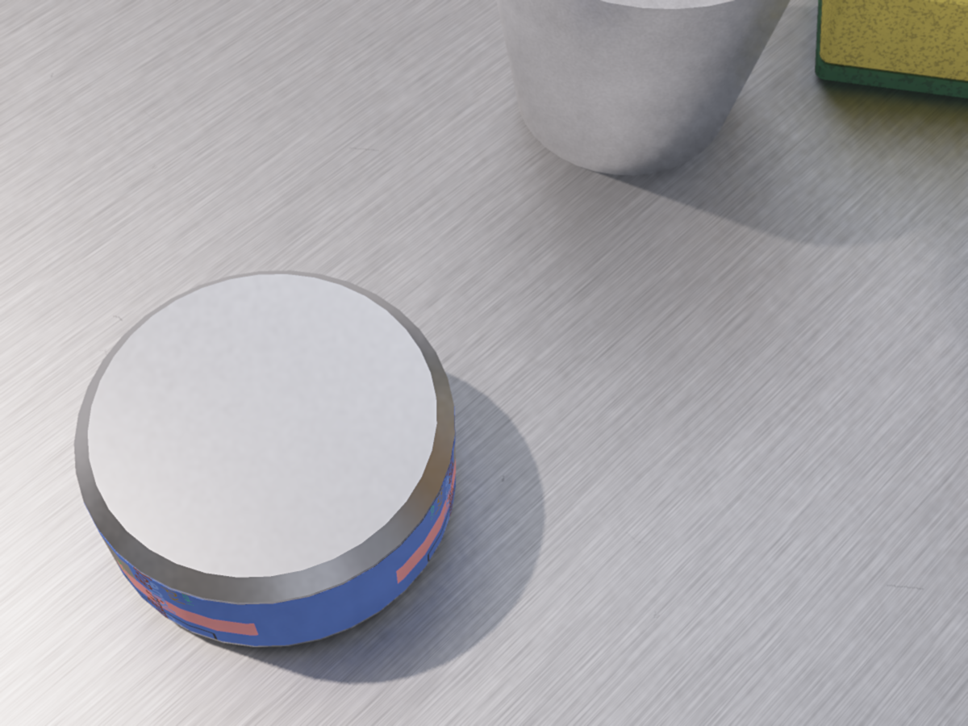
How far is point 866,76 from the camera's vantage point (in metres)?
0.388

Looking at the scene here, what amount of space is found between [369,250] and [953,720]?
7.38 inches

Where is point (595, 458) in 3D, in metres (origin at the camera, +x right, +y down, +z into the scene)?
(0.028, 0.024, 0.324)

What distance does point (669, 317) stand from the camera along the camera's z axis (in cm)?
34.7

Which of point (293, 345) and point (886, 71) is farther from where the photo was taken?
point (886, 71)

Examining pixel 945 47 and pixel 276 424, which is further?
pixel 945 47

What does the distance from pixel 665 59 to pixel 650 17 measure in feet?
0.058

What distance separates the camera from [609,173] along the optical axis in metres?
0.373

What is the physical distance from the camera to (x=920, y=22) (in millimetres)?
367

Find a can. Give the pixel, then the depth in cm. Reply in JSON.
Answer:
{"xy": [269, 456], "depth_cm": 28.4}

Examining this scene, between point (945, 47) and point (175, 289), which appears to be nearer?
point (175, 289)

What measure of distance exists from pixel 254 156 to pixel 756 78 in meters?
0.151

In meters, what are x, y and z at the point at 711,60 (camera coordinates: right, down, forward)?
(0.057, -0.075, 0.325)

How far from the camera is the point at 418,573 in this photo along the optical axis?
30.1cm

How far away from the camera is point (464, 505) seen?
317mm

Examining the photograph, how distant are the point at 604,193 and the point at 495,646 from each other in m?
0.137

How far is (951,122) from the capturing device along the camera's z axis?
0.385 m

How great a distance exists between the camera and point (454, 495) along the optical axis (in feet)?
1.045
